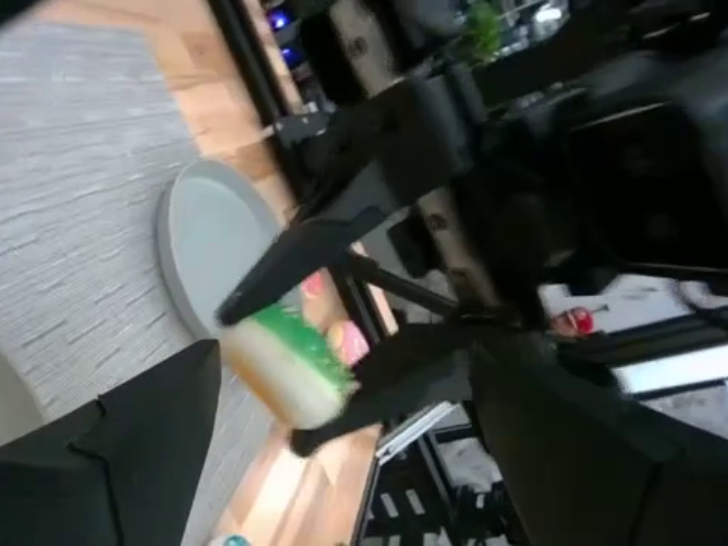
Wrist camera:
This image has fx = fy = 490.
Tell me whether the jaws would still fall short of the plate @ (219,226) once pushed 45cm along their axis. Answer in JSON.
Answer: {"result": false}
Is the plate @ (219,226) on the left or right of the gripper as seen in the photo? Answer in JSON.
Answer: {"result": "left"}
